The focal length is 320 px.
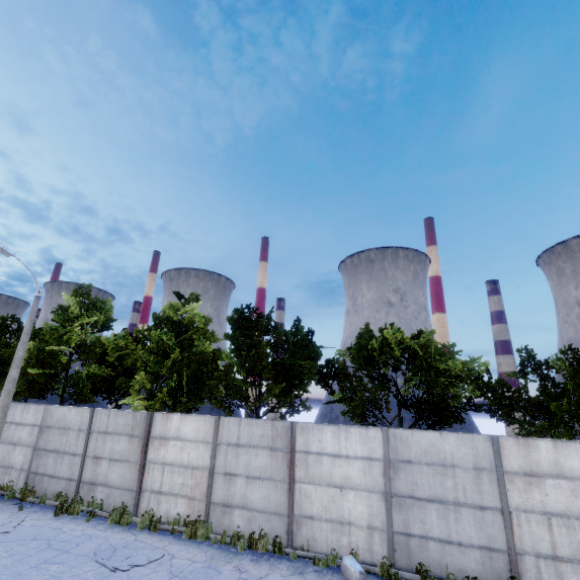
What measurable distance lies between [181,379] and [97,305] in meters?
9.82

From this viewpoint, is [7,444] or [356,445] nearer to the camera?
[356,445]

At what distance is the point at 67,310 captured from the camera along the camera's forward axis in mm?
20729

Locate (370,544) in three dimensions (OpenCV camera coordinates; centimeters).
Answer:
(235, 749, 939)

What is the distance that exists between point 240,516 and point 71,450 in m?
8.21

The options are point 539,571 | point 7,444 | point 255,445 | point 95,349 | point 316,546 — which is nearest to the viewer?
point 539,571

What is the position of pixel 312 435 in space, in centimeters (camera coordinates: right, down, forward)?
(73, 498, 1087)

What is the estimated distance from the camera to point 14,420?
15070mm

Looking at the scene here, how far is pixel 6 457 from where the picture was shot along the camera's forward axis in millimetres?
14466

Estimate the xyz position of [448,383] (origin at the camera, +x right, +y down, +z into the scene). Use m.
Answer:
(7.02, 4.20, 14.48)

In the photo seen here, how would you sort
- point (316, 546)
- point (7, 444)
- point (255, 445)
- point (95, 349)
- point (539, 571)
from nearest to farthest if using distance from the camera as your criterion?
point (539, 571)
point (316, 546)
point (255, 445)
point (7, 444)
point (95, 349)

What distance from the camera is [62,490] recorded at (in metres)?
13.0

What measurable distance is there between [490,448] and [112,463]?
1353 cm

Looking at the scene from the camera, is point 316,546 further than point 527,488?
Yes

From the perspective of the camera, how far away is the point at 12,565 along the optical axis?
7.93 m

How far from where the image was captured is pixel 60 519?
11105mm

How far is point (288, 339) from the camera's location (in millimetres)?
16476

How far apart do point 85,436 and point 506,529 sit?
1528 cm

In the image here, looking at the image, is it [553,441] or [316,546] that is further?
[316,546]

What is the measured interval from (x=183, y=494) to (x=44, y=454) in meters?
7.36

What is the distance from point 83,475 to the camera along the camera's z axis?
508 inches

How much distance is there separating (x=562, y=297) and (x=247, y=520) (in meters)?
93.1

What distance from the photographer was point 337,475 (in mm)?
10246
